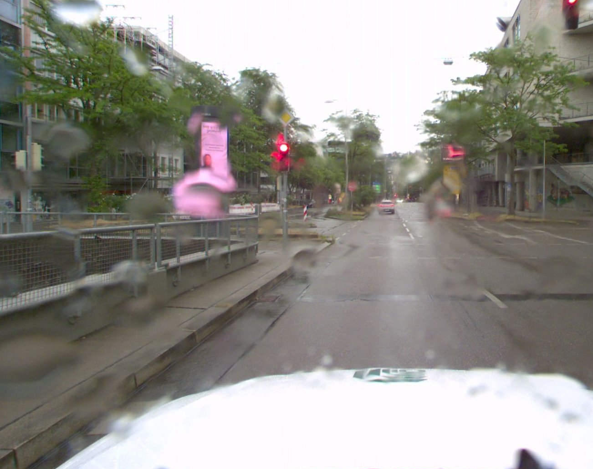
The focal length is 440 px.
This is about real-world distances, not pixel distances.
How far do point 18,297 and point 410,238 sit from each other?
15464 mm

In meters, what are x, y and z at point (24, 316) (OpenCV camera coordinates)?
(-2.32, 0.69, 4.54)

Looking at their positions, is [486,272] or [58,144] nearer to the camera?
[486,272]

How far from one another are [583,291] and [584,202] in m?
37.1

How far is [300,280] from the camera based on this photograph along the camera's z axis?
29.8 ft

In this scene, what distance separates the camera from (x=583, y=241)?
15482 millimetres

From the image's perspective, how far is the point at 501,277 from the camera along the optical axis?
8516mm

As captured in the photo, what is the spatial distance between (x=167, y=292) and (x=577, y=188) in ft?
137

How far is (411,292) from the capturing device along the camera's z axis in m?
7.48

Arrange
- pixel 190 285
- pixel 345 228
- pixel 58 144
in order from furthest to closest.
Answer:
pixel 58 144
pixel 345 228
pixel 190 285

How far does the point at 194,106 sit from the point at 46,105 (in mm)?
16339

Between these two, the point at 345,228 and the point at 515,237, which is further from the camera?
the point at 345,228

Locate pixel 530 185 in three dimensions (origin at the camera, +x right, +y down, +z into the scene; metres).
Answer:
(24.28, -4.85, 41.60)

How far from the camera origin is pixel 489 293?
23.0 feet

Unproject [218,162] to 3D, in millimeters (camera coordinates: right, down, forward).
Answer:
(-2790, -2756, 17869)

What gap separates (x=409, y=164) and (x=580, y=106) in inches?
605

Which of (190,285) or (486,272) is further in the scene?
(486,272)

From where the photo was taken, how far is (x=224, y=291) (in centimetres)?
759

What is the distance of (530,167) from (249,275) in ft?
137

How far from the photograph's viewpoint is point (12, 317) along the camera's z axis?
4.44 meters

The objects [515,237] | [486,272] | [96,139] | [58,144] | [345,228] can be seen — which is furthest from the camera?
[58,144]

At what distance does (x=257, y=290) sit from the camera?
25.2 ft

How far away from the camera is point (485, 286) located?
768 cm
